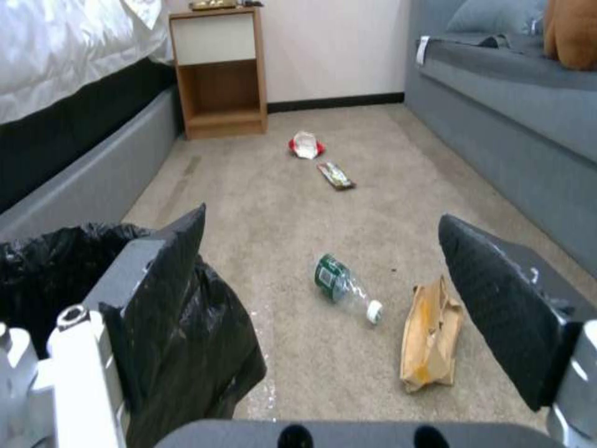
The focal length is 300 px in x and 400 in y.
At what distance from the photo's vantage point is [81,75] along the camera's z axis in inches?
31.83

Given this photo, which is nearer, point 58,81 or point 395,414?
point 395,414

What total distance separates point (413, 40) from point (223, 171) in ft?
3.777

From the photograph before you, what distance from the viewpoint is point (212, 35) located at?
138.4cm

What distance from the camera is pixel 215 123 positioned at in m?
1.540

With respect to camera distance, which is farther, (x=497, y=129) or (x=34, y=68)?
(x=497, y=129)

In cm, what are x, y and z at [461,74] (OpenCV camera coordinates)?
(60.6, -40.8, 110.1)

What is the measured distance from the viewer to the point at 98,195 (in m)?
0.861

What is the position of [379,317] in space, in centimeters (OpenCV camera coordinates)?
(16.5, 14.1, 60.0)

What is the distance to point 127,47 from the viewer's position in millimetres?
1049

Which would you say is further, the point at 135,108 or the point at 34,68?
the point at 135,108

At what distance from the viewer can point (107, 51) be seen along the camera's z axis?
0.933 metres

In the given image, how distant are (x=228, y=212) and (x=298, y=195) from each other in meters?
0.241

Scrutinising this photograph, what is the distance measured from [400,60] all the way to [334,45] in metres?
0.390

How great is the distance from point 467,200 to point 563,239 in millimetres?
266

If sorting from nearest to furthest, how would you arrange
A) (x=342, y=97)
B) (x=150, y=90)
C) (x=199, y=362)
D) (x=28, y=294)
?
(x=199, y=362), (x=28, y=294), (x=150, y=90), (x=342, y=97)

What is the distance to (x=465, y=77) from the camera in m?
1.082

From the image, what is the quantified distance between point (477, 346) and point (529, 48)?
70.3 cm

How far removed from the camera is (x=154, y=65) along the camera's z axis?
1.398 metres

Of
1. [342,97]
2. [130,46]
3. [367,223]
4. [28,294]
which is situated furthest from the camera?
[342,97]

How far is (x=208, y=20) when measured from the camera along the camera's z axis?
1.360 m

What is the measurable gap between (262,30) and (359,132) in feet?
2.321

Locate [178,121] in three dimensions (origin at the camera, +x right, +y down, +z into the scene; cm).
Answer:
(-60.8, -39.2, 156.3)
